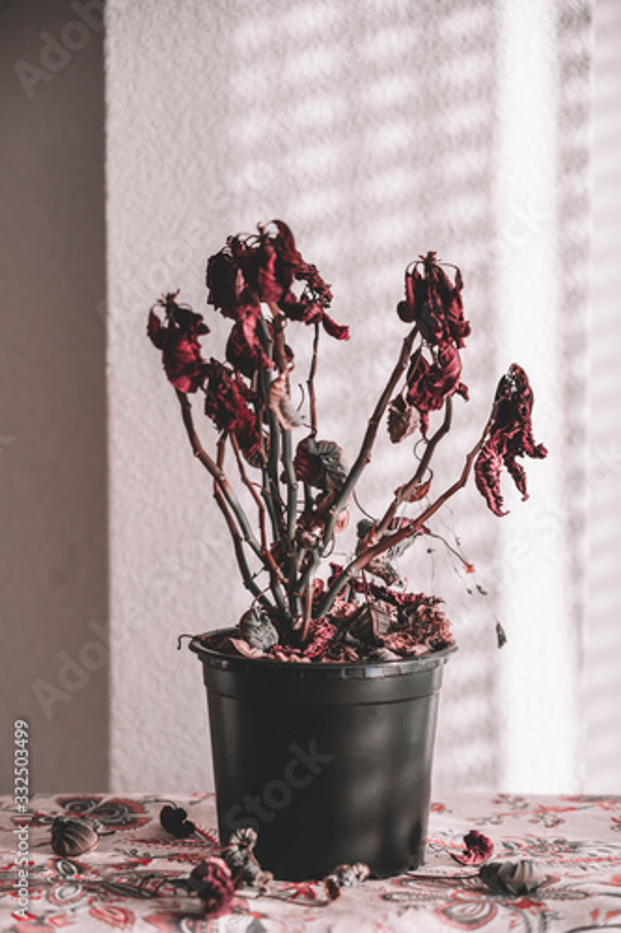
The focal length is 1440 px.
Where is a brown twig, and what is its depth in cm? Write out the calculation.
Position in the image: (358, 459)
Opposite edges: (303, 590), (414, 325)
Span in pixels = √((414 - 303)² + (590 - 325)²) = 287 px
Physical span ≈ 14.2 cm
Depth = focal length × physical span / span in pixels = 1440 × 14.2 / 287 = 71.2 cm
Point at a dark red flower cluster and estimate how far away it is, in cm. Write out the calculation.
Position in the image: (435, 334)
Opposite edges: (426, 433), (431, 252)
Span in pixels = √((431 - 426)² + (433 - 252)²) = 181 px
Physical span ≈ 8.5 cm
Depth = focal length × physical span / span in pixels = 1440 × 8.5 / 181 = 67.6 cm
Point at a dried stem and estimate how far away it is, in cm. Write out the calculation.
Position in the image: (288, 459)
Opposite edges: (273, 303), (295, 616)
Span in pixels = √((295 - 273)² + (616 - 303)²) = 314 px
Physical span ≈ 15.0 cm
Depth = focal length × physical span / span in pixels = 1440 × 15.0 / 314 = 68.8 cm
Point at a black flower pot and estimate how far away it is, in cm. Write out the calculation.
Position in the image: (323, 758)
Opposite edges: (191, 648), (427, 812)
Span in pixels = √((427 - 191)² + (812 - 648)²) = 287 px
Physical span ≈ 13.8 cm
Depth = focal length × physical span / span in pixels = 1440 × 13.8 / 287 = 69.2 cm
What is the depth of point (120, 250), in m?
0.98
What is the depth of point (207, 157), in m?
0.98
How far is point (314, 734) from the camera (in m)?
0.68
